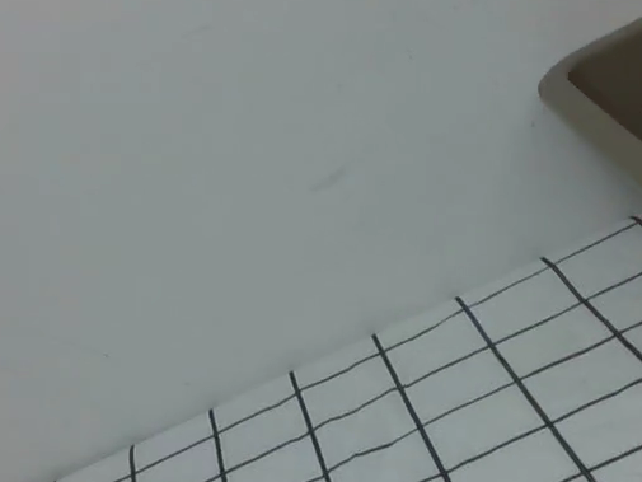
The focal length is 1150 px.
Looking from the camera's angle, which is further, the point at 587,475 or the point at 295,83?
the point at 295,83

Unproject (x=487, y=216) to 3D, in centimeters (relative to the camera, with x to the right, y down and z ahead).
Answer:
(8.4, -1.2, 58.6)

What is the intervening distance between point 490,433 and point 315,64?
0.20 meters

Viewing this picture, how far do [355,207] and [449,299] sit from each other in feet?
0.23

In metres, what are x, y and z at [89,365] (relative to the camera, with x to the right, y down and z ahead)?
(-0.119, 0.064, 0.582)

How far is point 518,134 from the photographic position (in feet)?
1.89

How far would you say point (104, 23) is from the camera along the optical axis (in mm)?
524

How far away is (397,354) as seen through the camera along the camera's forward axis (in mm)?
563

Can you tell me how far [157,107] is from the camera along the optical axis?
1.785 ft

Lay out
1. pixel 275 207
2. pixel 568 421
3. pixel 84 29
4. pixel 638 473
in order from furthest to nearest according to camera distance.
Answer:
pixel 275 207 > pixel 84 29 > pixel 568 421 > pixel 638 473

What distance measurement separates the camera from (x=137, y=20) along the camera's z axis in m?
0.53

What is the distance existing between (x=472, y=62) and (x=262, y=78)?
10.2cm

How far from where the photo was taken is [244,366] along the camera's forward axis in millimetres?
596

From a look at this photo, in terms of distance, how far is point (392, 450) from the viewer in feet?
1.61

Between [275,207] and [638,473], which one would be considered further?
[275,207]

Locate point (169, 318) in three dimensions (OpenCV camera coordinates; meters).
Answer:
(-0.077, 0.039, 0.580)

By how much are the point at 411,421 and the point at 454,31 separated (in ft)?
0.62

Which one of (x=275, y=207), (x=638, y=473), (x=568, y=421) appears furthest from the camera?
(x=275, y=207)

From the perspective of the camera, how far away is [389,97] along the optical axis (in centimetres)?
56.4

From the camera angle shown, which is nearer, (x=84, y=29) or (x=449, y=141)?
(x=84, y=29)

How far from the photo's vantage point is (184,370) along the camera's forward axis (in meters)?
0.59

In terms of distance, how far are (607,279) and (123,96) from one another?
0.24 metres

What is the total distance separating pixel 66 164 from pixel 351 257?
14.9cm
